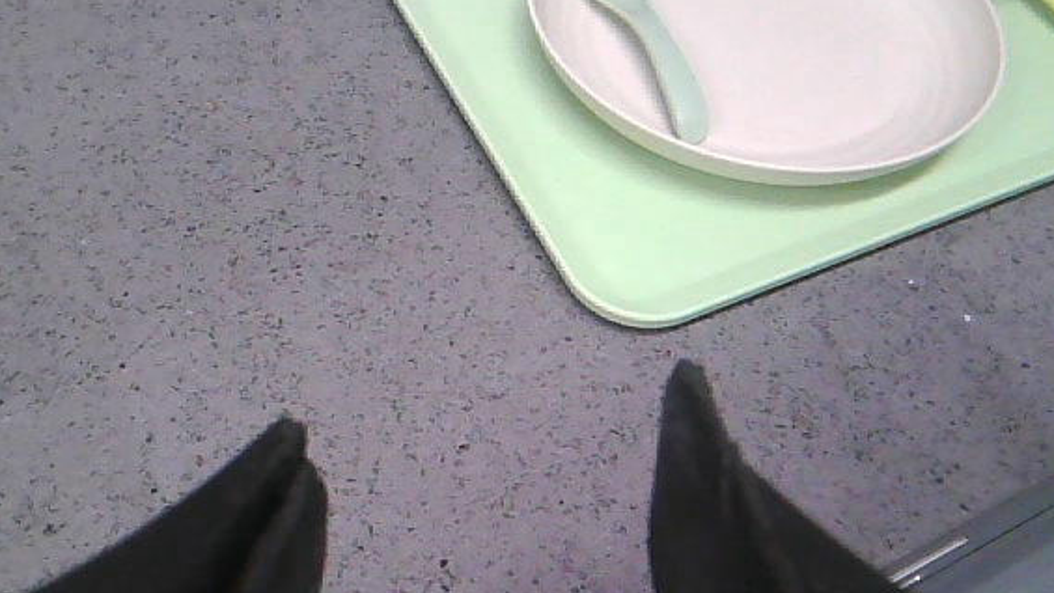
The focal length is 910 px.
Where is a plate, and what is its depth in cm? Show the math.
Pixel: (838, 40)
Edges: (536, 30), (1000, 30)
Size in the image = 1000 − 536 = 464 px
Physical size ≈ 22.0 cm
Distance = focal length × physical size / size in the image = 910 × 22.0 / 464 = 43.1 cm
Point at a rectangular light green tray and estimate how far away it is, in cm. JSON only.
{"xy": [657, 241], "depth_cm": 38.0}
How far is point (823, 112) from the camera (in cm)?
42.9
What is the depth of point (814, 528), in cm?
8.9
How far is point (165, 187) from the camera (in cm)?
38.5
